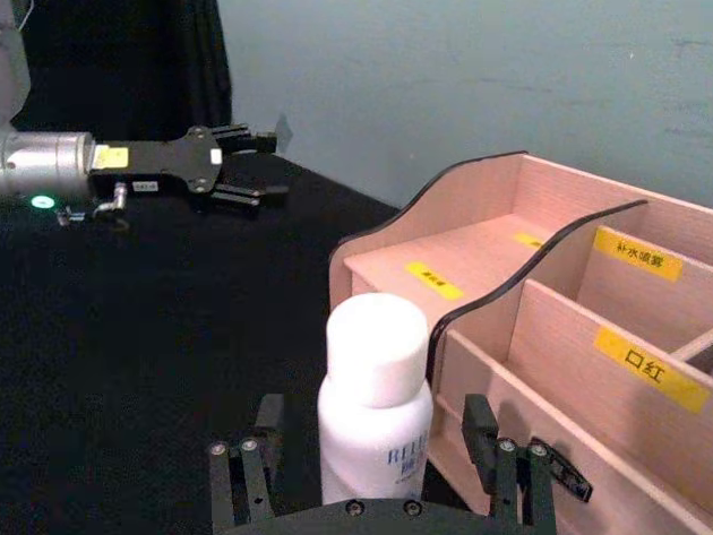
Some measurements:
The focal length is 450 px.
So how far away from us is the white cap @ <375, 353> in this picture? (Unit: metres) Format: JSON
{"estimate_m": 0.14}
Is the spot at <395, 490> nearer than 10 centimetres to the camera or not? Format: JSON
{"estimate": false}
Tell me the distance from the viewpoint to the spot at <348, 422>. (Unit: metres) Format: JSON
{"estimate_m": 0.15}
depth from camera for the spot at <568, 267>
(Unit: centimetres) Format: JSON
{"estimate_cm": 27}
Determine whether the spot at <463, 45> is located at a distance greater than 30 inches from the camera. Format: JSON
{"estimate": false}
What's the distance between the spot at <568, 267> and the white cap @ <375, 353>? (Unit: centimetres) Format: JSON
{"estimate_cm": 19}
